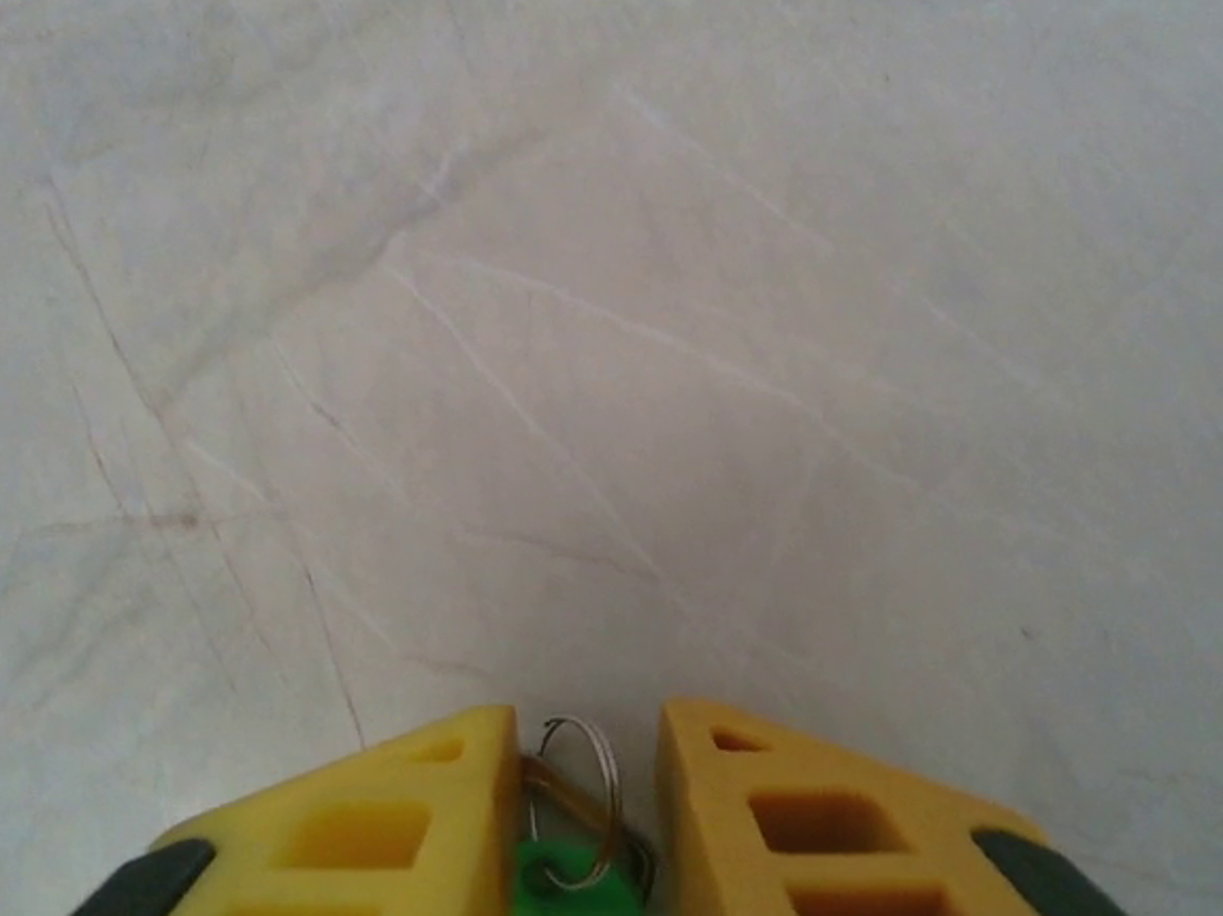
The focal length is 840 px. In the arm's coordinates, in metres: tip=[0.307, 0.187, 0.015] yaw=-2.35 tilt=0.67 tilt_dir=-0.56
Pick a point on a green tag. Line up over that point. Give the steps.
Green tag: at (614, 906)
Spot straight below the gripper: (593, 744)
Offset right in the picture ≈ 0.002 m
Offset up in the picture ≈ -0.016 m
Picture right, in the arm's axes = (cos(yaw), sin(yaw)) = (cos(-2.35), sin(-2.35)) = (-0.703, -0.711)
Picture up, in the arm's axes = (-sin(yaw), cos(yaw)) = (0.711, -0.703)
Move = offset right × picture right + offset up × picture up = 0.002 × (-0.703, -0.711) + (-0.016) × (0.711, -0.703) = (-0.013, 0.010) m
Target = tip + move = (0.307, 0.187) + (-0.013, 0.010) = (0.294, 0.197) m
Length of the move = √((-0.013)² + 0.010²) = 0.016 m
Already lined up (within 0.02 m)? 0.016 < 0.02, so yes
